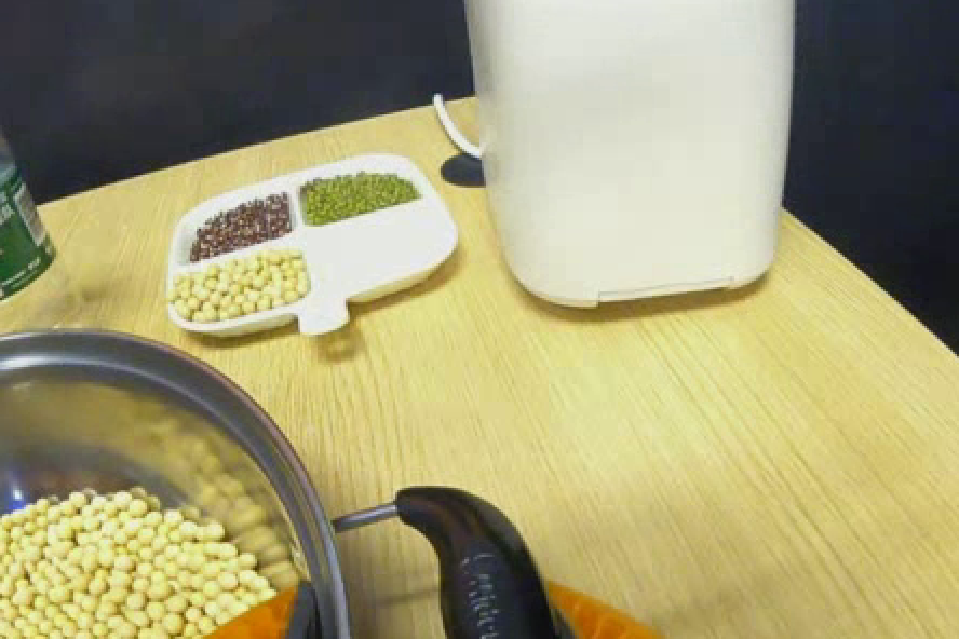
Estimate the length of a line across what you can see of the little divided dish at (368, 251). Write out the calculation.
True size ≈ 15.5 cm
Edge pixels: (164, 292), (447, 214)
Size in pixels = √((447 − 164)² + (292 − 214)²) = 294 px
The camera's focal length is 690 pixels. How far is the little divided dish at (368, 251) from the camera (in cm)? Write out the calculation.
Distance = focal length × true size ÷ size in pixels = 690 × 15.5 ÷ 294 = 36.4 cm
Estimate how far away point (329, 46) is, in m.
0.592
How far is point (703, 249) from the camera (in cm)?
26.4
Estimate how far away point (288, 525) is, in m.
0.150
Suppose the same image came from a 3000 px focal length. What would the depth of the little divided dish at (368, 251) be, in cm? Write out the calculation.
Distance = focal length × true size ÷ size in pixels = 3000 × 15.5 ÷ 294 = 158.2 cm
